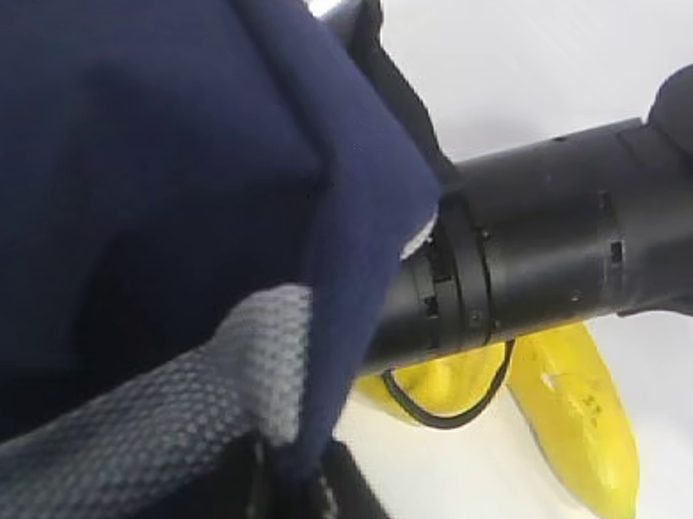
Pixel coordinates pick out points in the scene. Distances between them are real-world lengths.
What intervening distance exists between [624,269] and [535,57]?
11.18 inches

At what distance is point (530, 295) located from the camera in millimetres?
232

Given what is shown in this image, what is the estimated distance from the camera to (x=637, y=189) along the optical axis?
238mm

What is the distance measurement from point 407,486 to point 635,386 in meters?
0.142

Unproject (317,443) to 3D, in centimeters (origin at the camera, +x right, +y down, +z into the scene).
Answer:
(-0.4, 2.4, 11.5)

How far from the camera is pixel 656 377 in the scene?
1.487 ft

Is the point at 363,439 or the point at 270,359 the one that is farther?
the point at 363,439

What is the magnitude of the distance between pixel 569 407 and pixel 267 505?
30.0 cm

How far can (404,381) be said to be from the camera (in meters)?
0.333

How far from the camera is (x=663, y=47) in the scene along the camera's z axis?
1.798 ft

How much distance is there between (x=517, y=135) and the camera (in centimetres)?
46.8

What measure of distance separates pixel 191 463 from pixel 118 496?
12 mm

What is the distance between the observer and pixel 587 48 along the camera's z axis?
0.516m

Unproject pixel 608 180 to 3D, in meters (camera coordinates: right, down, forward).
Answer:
(0.069, -0.021, 0.239)

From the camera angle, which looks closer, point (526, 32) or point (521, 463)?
point (521, 463)

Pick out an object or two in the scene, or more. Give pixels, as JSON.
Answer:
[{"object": "grey strap", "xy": [4, 491]}]

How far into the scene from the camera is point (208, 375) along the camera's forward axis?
127mm

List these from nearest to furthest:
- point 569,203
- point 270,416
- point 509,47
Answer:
1. point 270,416
2. point 569,203
3. point 509,47
